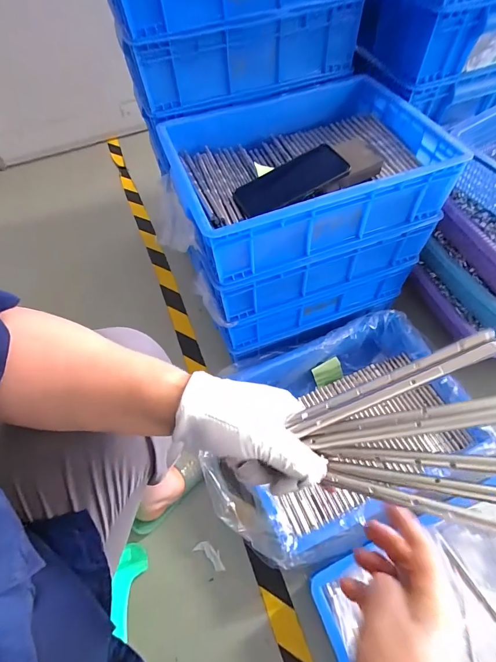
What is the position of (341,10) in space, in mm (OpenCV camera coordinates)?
(167, -571, 596)

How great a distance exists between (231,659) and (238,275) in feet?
1.981

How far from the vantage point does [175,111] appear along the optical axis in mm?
595

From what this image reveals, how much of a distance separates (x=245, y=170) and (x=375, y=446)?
0.479 metres

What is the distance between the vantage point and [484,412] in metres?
0.206

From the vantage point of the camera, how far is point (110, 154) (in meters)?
1.308

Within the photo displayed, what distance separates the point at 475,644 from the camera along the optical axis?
0.467 meters

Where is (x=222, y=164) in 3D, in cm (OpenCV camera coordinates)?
(-4.4, -28.3, 57.0)

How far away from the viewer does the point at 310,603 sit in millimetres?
558

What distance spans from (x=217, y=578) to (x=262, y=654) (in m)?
0.123

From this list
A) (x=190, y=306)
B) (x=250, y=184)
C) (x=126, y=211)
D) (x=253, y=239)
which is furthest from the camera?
(x=126, y=211)

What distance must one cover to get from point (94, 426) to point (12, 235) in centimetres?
138.8

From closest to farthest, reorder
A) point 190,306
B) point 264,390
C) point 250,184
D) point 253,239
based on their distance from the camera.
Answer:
point 264,390 → point 253,239 → point 250,184 → point 190,306

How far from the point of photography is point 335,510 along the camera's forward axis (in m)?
0.557

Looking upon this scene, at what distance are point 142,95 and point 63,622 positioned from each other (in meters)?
0.762

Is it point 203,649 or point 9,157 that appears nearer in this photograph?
point 203,649

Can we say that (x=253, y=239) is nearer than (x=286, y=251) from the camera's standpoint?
Yes

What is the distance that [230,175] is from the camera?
0.546 m

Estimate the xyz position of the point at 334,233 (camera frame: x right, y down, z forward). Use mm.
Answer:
(134, -150, 518)

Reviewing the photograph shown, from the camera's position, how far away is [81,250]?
135.0 cm

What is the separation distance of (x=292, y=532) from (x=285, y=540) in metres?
0.021

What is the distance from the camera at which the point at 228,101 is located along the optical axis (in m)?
0.618

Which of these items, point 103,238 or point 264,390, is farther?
point 103,238
